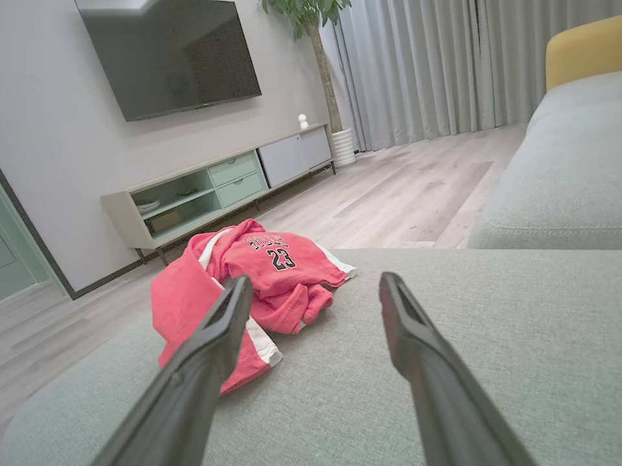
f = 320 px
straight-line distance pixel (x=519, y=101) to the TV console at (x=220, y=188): 2.8 meters
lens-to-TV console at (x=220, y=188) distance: 2.2 meters
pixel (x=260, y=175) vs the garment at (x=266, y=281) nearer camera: The garment at (x=266, y=281)
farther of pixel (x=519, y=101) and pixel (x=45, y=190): Pixel (x=519, y=101)
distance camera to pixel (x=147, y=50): 2.1 meters
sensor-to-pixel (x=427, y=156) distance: 2.8 meters
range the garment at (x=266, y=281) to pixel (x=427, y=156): 2.8 meters
